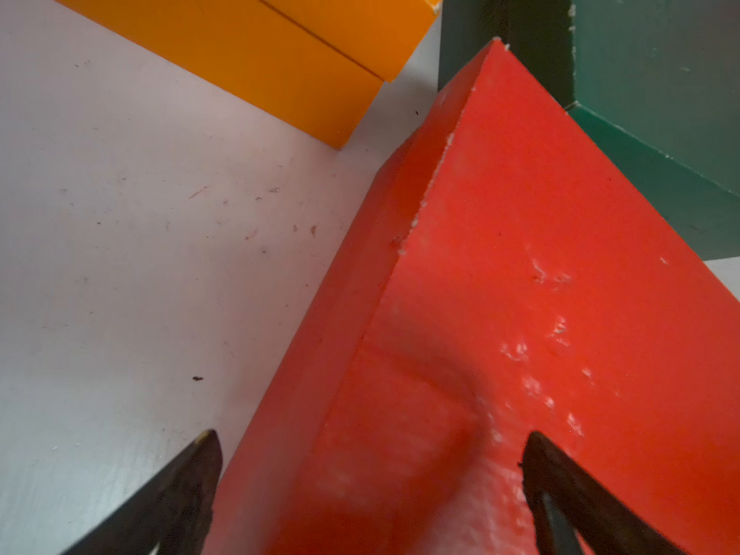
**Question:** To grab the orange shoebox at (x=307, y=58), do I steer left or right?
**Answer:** left

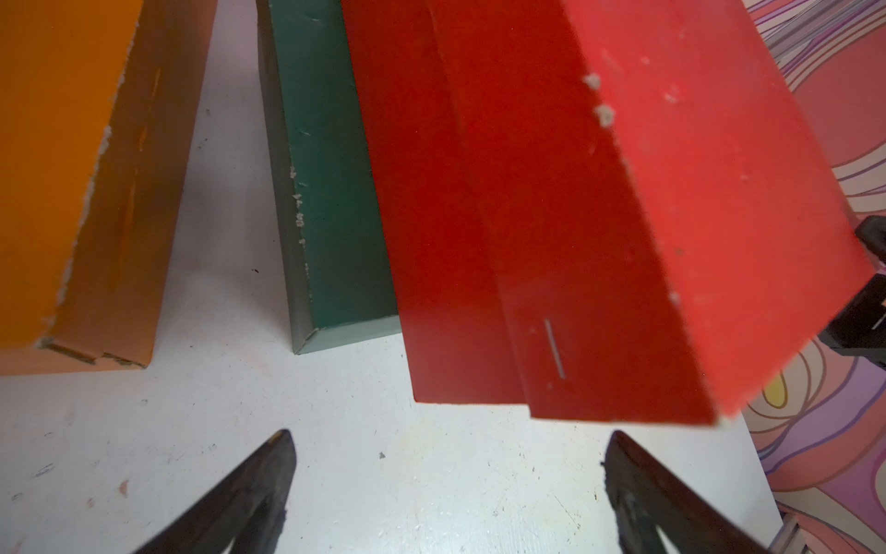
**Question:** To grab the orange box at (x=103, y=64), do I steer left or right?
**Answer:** left

